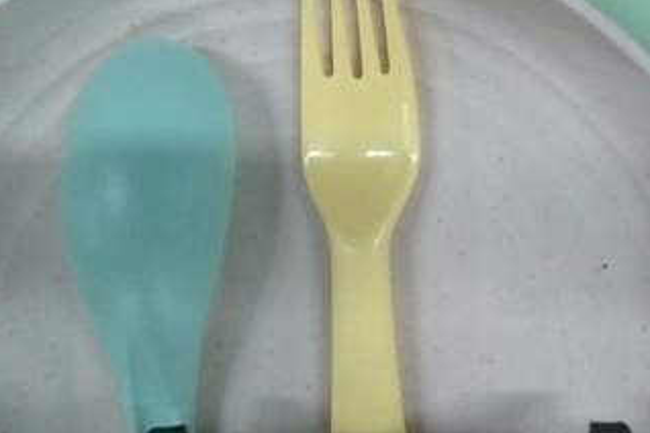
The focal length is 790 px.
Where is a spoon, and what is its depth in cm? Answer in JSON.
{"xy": [156, 199], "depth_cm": 15.3}
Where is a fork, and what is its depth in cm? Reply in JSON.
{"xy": [366, 282], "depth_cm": 16.2}
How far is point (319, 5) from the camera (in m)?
0.160
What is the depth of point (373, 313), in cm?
16.3
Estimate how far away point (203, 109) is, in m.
0.154
